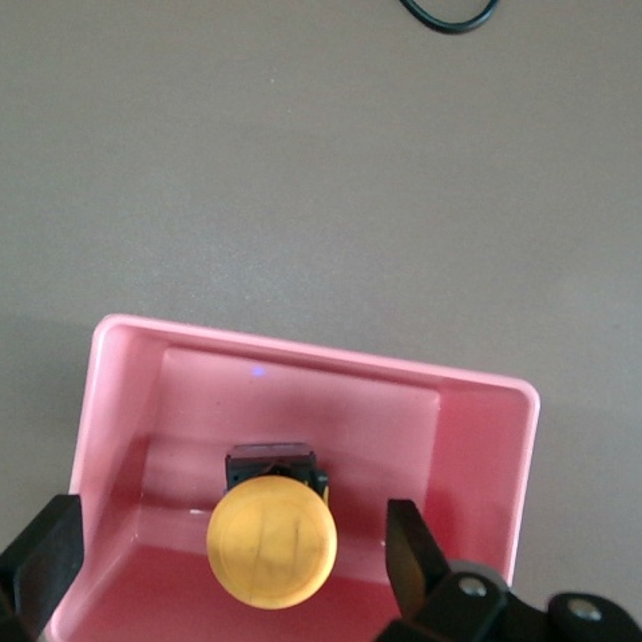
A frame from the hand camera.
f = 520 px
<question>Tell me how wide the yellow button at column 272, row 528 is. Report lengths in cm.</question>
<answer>3.8 cm</answer>
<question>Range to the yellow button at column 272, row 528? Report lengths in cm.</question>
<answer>14.9 cm</answer>
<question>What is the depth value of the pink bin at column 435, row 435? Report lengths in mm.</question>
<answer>233 mm</answer>
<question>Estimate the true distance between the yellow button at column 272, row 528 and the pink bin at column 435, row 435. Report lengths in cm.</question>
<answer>11.2 cm</answer>
